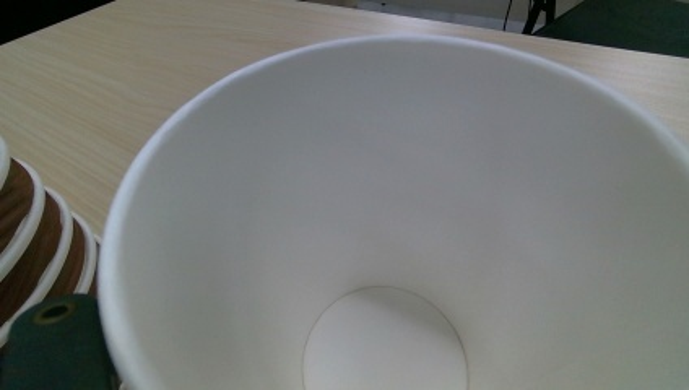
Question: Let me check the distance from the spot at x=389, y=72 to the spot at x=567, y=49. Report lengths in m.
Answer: 0.287 m

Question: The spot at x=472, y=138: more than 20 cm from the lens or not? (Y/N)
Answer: N

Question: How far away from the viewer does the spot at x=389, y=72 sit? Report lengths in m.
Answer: 0.100 m

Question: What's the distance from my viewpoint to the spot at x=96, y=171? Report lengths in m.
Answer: 0.232 m

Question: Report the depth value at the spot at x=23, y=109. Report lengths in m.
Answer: 0.294 m

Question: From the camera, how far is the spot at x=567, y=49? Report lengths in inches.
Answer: 12.0 in

